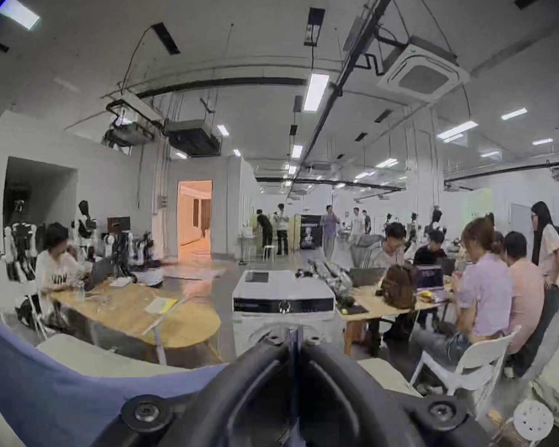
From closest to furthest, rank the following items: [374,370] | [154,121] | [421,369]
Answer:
[374,370] < [421,369] < [154,121]

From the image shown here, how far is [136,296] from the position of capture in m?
1.154

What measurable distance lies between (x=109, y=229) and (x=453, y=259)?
20.226 feet

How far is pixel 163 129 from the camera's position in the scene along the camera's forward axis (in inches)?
186.23

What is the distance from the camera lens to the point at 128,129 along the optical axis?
401.3 centimetres

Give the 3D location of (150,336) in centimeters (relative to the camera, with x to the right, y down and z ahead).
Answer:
(-95.6, 79.7, 118.0)

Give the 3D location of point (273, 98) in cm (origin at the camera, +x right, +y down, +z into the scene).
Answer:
(-24.2, -398.2, 588.0)

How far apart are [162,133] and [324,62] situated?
4.625 metres

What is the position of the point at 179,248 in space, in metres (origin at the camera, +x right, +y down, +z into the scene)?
(-3.089, 0.731, 5.915)

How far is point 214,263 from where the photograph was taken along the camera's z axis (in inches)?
216.55

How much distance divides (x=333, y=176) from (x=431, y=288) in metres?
7.275

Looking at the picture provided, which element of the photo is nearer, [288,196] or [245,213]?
[245,213]

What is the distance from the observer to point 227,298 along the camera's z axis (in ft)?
10.531

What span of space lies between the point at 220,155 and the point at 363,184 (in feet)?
17.543

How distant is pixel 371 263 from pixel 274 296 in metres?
1.290

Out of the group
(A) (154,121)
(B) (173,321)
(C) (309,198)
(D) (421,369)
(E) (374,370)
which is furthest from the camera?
(C) (309,198)

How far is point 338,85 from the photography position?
10.078 feet

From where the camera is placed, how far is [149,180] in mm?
5192

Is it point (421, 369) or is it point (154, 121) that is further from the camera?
point (154, 121)

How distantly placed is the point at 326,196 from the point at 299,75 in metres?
4.846

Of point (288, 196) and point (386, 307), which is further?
point (288, 196)

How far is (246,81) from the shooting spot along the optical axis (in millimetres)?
3164

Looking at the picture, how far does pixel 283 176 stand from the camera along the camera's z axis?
8.018 meters
